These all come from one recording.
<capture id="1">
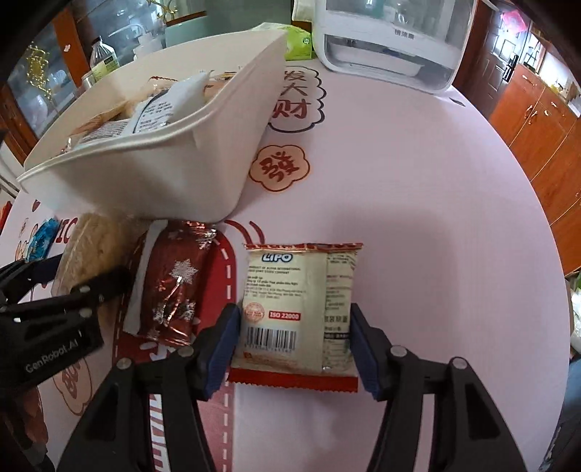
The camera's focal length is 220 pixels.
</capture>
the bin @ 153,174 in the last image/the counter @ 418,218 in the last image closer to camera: bin
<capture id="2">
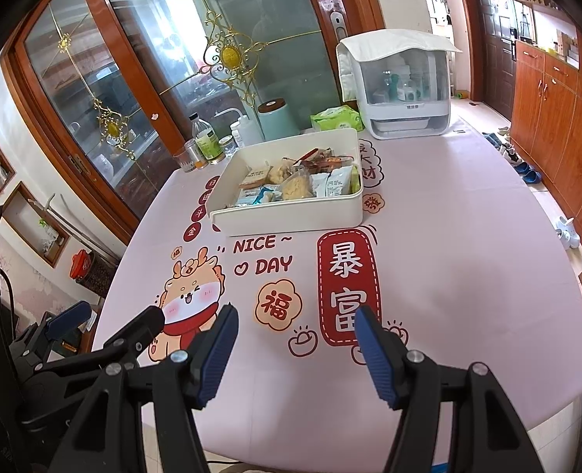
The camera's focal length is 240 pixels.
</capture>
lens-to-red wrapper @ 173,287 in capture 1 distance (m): 0.12
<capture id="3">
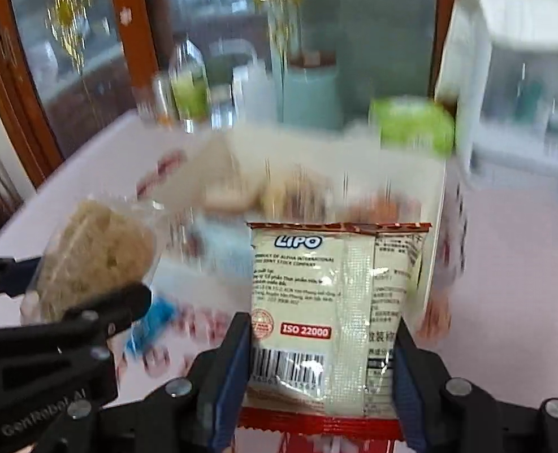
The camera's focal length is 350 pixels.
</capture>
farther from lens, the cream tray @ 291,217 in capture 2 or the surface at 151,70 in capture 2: surface at 151,70 in capture 2
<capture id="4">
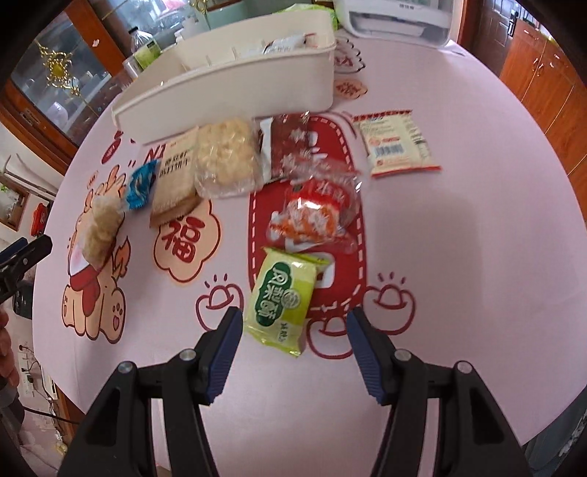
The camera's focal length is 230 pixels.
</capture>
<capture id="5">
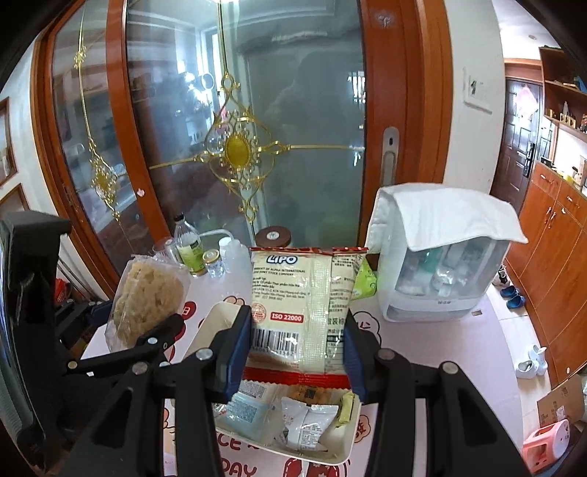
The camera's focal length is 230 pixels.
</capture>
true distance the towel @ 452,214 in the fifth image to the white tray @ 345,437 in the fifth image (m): 0.40
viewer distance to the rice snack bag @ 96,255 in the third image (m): 0.15
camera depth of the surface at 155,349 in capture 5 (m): 0.11
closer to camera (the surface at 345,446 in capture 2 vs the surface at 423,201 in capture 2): surface at 345,446 in capture 2
